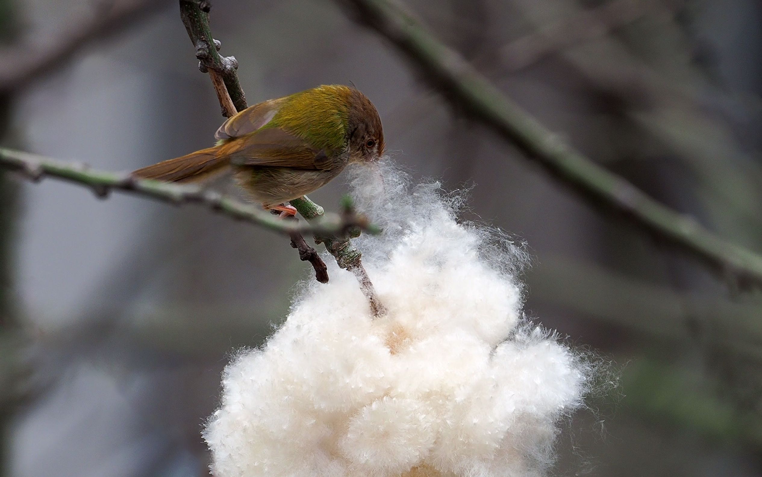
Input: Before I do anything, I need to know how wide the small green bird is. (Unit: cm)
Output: 4.3
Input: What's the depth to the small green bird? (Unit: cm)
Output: 39.4
